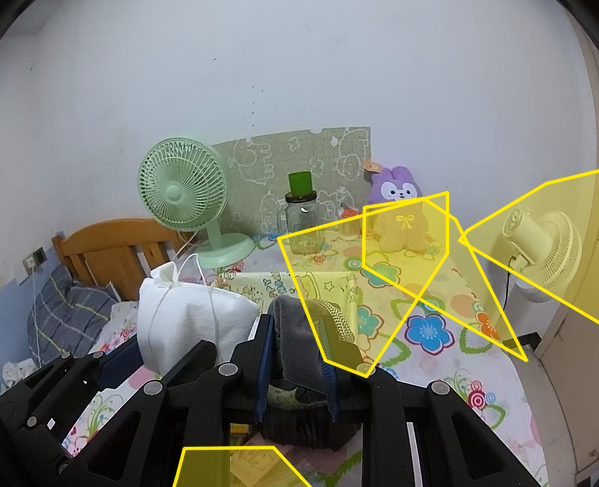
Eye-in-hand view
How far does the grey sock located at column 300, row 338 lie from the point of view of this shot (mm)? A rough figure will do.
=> 109 mm
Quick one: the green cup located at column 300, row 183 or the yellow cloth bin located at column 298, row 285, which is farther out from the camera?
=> the green cup
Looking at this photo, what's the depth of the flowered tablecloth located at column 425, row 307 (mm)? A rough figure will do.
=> 371 mm
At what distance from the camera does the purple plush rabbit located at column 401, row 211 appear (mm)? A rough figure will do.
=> 531 mm
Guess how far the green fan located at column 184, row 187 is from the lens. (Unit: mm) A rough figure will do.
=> 447 mm
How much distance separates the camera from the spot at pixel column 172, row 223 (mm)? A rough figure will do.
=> 507 mm
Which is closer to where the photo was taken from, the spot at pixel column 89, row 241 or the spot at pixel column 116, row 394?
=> the spot at pixel column 116, row 394
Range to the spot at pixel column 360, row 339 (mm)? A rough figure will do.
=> 334 mm
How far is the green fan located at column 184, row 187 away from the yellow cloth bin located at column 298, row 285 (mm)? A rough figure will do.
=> 307 mm
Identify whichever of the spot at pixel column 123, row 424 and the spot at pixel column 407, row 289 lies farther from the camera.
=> the spot at pixel column 407, row 289
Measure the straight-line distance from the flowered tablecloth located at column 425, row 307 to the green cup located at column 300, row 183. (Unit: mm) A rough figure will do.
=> 355 mm
